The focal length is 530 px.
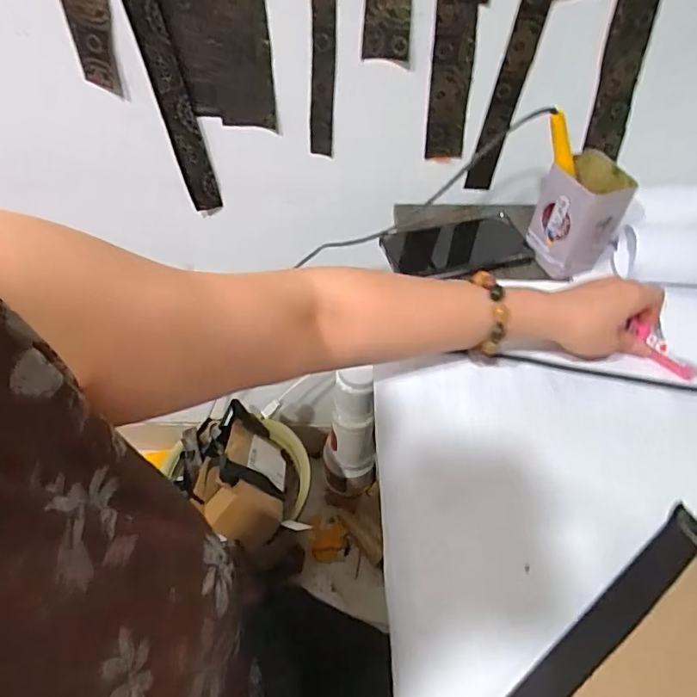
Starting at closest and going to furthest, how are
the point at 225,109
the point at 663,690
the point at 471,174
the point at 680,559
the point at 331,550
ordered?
the point at 663,690
the point at 680,559
the point at 225,109
the point at 471,174
the point at 331,550

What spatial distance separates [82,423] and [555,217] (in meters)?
0.51

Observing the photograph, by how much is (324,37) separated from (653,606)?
1.936 ft

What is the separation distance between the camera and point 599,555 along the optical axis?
16.47 inches

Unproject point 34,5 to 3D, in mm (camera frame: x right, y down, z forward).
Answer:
(-322, -352, 543)

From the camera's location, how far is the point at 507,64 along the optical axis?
1.813ft

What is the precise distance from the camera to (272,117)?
1.970ft

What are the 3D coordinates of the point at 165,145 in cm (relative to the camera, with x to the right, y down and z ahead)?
(-21.8, -24.2, 63.0)

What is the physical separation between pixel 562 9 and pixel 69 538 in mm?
586

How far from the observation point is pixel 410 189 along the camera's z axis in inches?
26.05

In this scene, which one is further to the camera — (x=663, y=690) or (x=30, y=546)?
(x=663, y=690)

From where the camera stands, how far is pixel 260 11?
0.53m

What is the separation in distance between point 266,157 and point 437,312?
34.5cm

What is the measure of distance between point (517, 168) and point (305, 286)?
1.325 feet

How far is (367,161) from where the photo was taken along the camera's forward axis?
0.65 metres

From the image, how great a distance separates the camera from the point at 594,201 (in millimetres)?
516

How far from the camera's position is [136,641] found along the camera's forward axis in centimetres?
22.2

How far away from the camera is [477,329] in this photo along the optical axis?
0.44 m

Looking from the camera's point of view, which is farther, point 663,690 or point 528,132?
point 528,132

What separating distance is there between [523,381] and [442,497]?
0.479 feet

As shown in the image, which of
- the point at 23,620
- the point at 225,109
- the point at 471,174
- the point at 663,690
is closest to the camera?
the point at 23,620

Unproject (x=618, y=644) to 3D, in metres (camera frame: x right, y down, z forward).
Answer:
(0.189, 0.207, 0.369)

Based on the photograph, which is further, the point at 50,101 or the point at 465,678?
the point at 50,101
